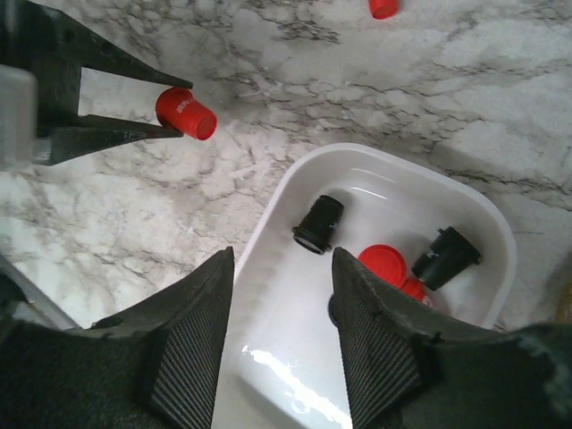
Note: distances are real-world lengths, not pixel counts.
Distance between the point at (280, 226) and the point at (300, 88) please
14.5 centimeters
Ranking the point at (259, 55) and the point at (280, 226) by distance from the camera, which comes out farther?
The point at (259, 55)
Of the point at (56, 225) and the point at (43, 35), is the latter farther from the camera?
No
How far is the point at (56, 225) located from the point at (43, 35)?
28.6 centimeters
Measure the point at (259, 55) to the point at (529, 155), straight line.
26.1 centimeters
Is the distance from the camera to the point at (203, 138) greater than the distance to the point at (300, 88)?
No
